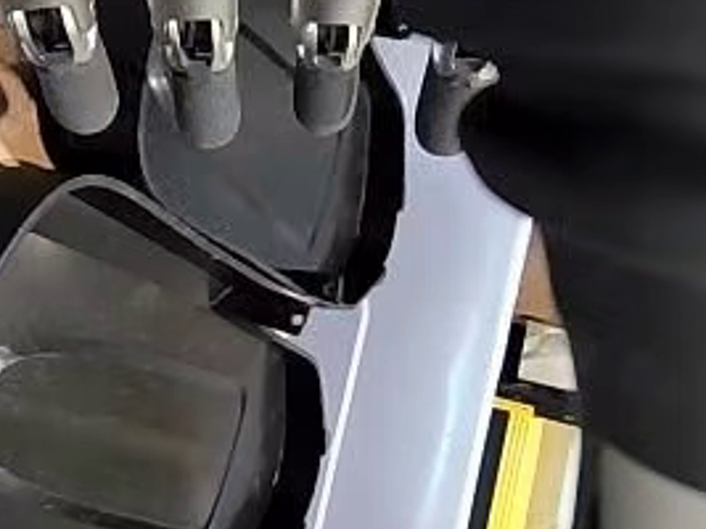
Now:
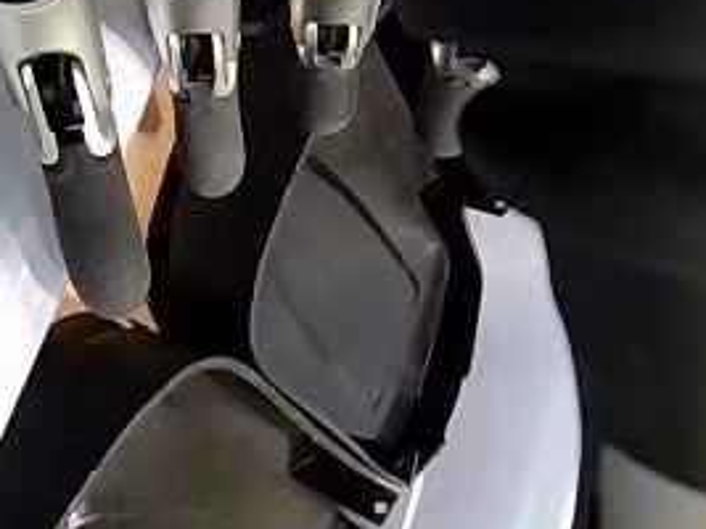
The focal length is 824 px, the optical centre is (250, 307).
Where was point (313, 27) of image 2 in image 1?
on the gripper
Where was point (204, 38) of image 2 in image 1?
on the gripper
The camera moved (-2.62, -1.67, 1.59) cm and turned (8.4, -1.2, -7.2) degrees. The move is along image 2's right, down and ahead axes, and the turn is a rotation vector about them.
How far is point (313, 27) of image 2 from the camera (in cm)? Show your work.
In image 1: it moves with the camera, so can't triangulate
Depth ~ 15.6 cm
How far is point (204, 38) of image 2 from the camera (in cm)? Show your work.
In image 1: it moves with the camera, so can't triangulate
Depth ~ 15.6 cm
